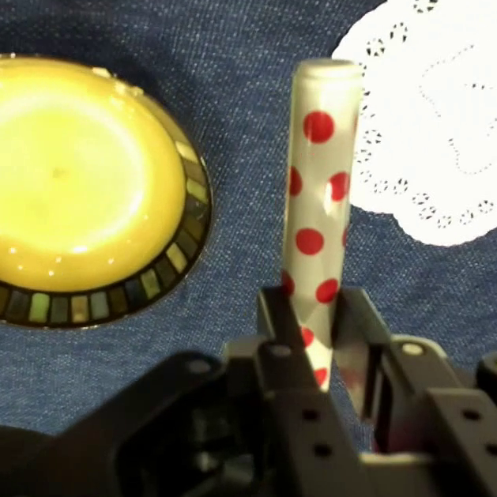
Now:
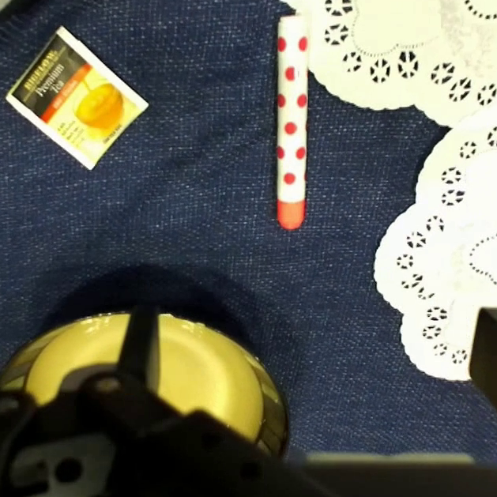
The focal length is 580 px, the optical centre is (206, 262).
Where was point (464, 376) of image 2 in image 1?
[379, 209]
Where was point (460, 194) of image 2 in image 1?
[432, 2]
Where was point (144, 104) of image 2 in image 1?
out of view
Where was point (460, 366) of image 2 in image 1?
[378, 197]
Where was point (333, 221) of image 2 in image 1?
[298, 6]
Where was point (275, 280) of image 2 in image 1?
[220, 66]
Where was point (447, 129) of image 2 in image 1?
out of view
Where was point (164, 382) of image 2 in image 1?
[78, 168]
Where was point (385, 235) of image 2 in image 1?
[346, 36]
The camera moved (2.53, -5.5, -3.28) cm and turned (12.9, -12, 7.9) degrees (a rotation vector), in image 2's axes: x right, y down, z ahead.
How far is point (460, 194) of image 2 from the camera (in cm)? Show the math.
In image 1: (432, 2)
Lens distortion: small
With the camera's turn undone = (432, 2) rotated by (-12.9, 12, -7.9) degrees = (529, 92)
Shift in y = 92 - 194 = -102 px
Pixels from centre = 92 - 262 = -170 px
Depth = (focal length · move down - pixels from centre · move ahead) / shift = (580 · (-5.5) - (-170) · (-3.28)) / (-102) = (-3190 - 557.6) / (-102) = -3747.6 / (-102) = 36.7 cm
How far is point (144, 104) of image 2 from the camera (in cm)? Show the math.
In image 1: out of view, so can't triangulate
Depth by eye ≈ 34.0 cm
